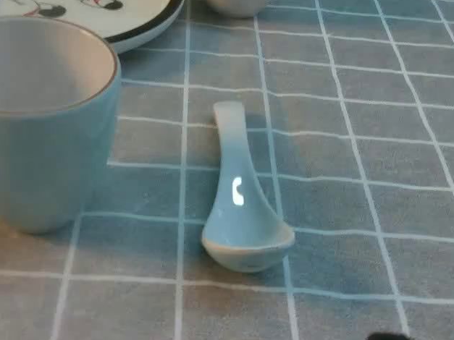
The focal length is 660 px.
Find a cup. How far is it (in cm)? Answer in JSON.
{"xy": [22, 117], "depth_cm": 23.7}
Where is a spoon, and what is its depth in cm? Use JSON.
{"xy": [240, 204], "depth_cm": 31.6}
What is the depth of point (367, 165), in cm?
36.4
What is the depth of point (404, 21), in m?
0.491
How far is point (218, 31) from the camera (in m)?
0.450
